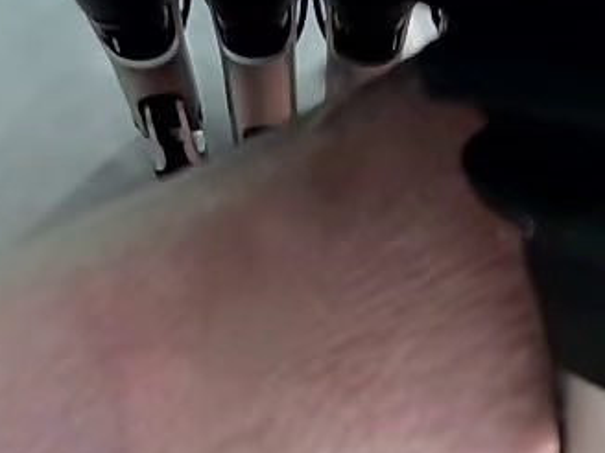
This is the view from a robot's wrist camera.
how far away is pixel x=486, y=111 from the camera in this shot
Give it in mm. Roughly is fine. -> 67 millimetres
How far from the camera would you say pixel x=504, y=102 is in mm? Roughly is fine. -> 63 millimetres
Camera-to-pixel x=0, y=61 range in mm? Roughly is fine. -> 168 millimetres
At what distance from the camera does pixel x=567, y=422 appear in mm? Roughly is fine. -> 84 millimetres
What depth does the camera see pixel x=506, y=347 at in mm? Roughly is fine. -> 97 millimetres
